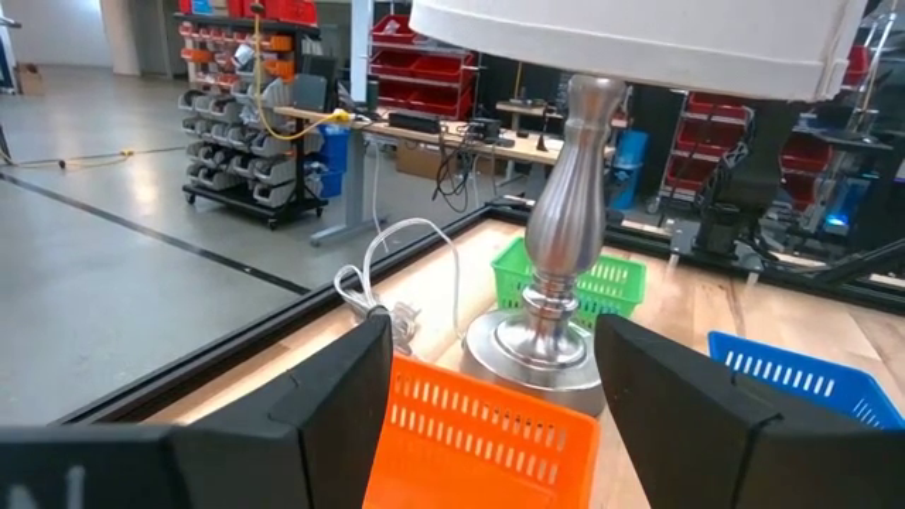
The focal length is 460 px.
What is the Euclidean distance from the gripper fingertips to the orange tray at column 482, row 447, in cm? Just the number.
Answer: 21.4
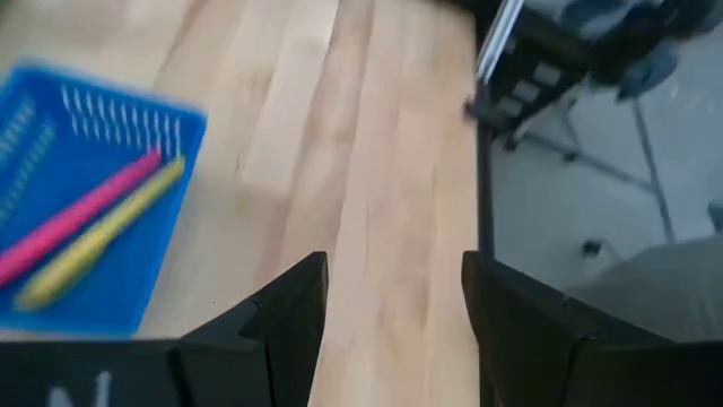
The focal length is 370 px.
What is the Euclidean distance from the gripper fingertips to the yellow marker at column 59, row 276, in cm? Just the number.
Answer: 23.5
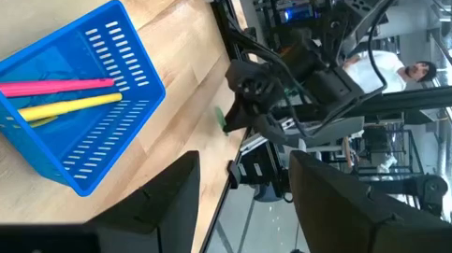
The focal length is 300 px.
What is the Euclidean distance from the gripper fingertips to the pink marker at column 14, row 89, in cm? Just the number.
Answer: 21.1
